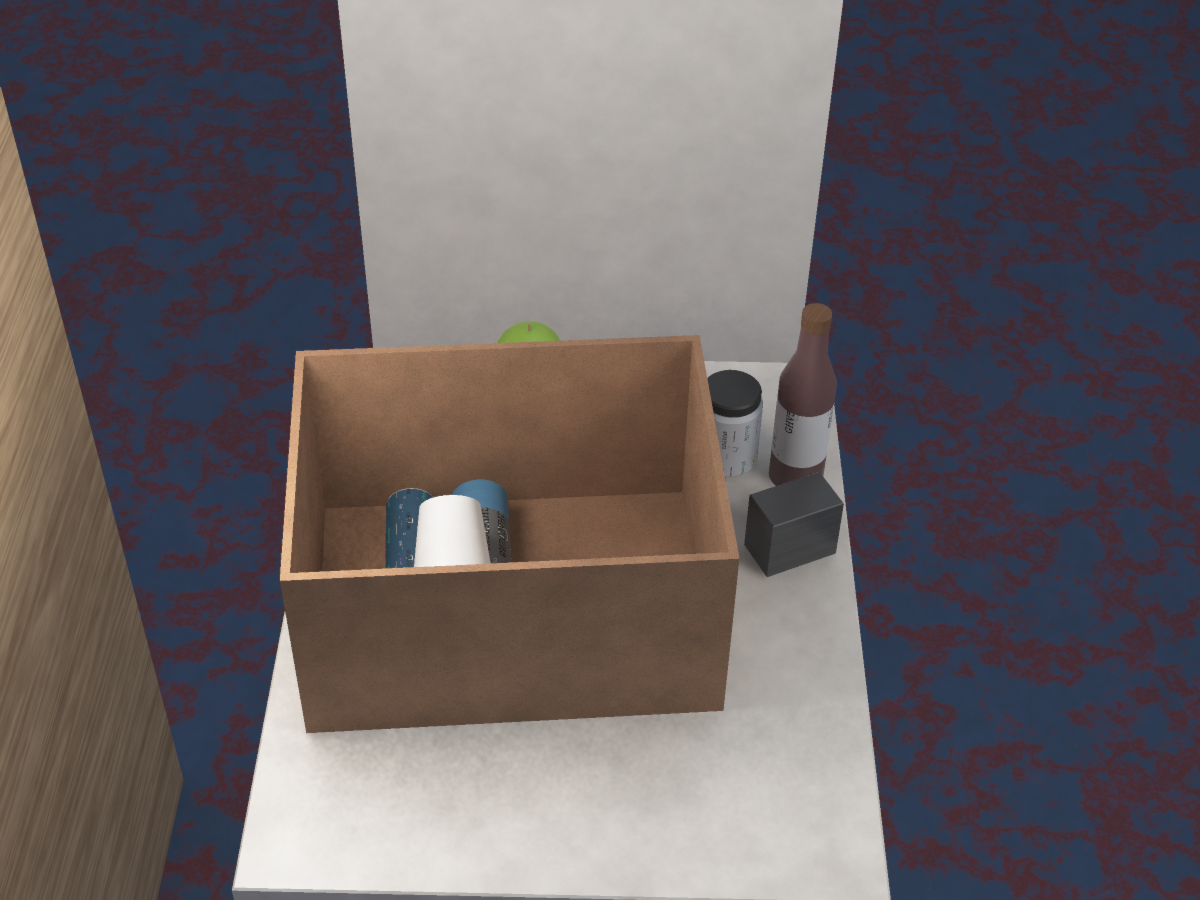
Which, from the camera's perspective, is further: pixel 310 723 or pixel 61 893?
pixel 61 893

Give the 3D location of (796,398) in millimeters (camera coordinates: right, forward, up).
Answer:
(203, 1806, 53)

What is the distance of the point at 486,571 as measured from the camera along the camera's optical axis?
1522 mm

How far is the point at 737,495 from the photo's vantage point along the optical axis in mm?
1897

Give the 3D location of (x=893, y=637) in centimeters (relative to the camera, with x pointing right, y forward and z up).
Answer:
(48.8, 291.1, -31.2)

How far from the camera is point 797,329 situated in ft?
8.011

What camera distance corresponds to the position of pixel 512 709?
166.3 cm

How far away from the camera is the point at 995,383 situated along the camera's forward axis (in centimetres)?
336.2

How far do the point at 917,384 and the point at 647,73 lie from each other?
1.364 m

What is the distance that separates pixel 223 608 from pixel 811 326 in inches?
59.16

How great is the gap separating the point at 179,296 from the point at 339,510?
1.778m

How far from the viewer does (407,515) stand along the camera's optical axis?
1.792 meters

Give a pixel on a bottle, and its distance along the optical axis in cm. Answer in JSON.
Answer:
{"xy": [804, 402], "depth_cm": 180.5}

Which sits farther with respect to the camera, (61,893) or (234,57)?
(234,57)

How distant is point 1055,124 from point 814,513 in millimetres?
2498

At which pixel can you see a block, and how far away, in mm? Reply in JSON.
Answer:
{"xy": [793, 524], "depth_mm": 1770}

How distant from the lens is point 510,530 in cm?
185.1

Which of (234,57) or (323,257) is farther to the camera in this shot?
(234,57)

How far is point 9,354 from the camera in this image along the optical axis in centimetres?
186.2
